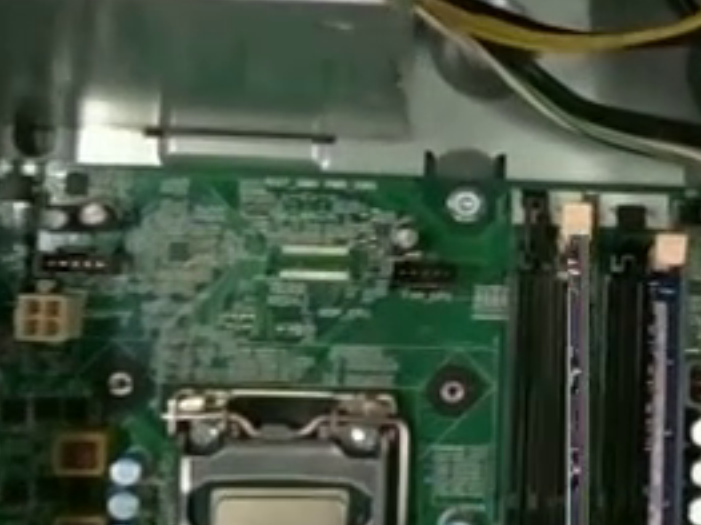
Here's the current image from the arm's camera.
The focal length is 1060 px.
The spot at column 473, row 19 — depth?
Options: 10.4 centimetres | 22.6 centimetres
22.6 centimetres
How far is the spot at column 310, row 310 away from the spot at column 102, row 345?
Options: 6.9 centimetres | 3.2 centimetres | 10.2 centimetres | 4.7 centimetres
4.7 centimetres
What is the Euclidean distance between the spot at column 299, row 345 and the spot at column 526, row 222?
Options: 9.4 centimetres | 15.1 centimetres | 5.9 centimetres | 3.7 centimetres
5.9 centimetres
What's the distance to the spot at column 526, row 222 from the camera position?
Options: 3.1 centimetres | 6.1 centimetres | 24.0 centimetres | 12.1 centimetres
24.0 centimetres
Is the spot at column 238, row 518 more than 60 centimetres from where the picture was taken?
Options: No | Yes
No
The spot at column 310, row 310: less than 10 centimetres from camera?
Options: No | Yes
No
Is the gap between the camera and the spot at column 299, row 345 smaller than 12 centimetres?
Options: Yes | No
No
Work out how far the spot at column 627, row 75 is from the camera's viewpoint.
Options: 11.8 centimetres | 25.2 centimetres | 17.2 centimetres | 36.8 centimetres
25.2 centimetres
